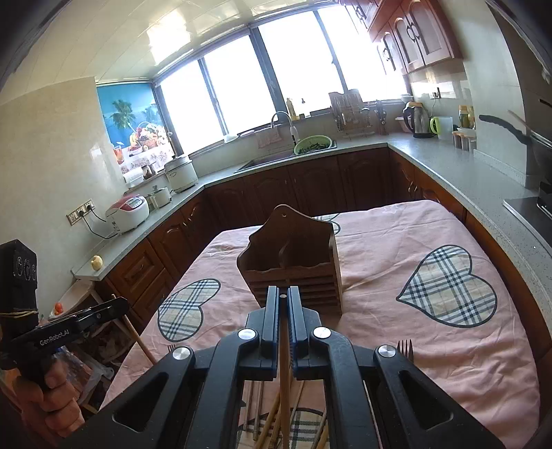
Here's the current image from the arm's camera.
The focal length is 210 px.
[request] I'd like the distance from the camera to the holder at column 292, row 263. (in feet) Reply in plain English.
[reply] From the viewpoint of this photo, the holder at column 292, row 263 is 1.0 ft away.
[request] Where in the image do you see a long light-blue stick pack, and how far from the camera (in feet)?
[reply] This photo doesn't show any long light-blue stick pack.
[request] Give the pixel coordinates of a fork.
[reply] column 405, row 349
